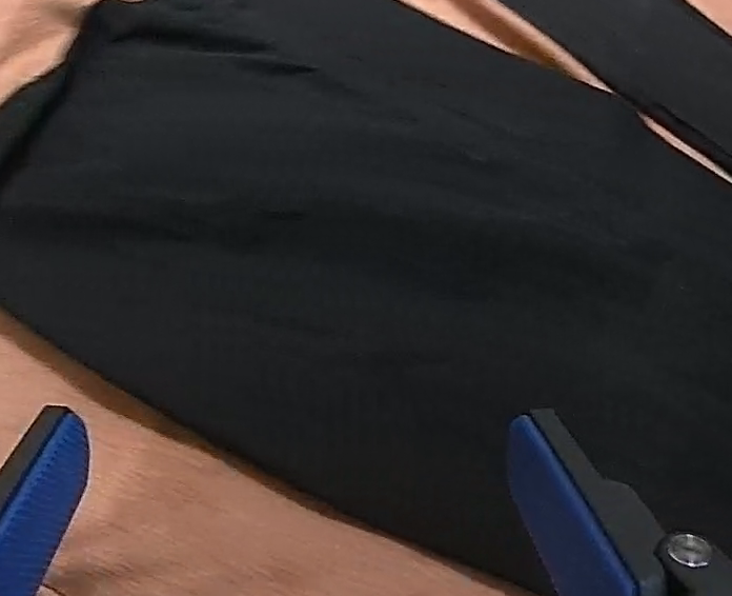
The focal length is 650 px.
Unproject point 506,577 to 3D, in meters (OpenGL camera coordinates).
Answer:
(0.038, -0.073, -0.156)

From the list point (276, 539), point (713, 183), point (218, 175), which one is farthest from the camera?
point (713, 183)

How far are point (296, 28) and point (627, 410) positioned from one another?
0.189 meters

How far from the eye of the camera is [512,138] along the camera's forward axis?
25.1 centimetres

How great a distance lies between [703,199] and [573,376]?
14.3 centimetres

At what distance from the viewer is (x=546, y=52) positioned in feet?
0.976

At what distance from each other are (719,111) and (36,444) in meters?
0.396

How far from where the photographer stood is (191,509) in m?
0.139

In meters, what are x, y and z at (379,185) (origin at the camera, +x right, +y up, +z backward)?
(0.005, 0.036, -0.207)

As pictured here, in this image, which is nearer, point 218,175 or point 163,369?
point 163,369

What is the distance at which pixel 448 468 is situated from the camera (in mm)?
166

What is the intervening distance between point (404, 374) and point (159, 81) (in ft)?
0.396

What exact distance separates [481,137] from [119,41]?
0.459 feet

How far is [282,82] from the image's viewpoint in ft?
0.718

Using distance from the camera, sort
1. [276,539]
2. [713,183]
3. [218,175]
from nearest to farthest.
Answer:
[276,539]
[218,175]
[713,183]

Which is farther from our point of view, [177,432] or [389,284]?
[389,284]

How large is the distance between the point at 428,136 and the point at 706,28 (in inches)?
13.30

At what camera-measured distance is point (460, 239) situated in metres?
0.208

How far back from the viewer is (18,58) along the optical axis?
0.190m

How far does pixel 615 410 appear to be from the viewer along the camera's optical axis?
7.73 inches

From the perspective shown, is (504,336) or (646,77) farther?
(646,77)

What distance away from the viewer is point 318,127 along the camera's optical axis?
0.212 metres

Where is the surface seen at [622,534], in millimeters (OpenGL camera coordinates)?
(35, -32, -78)
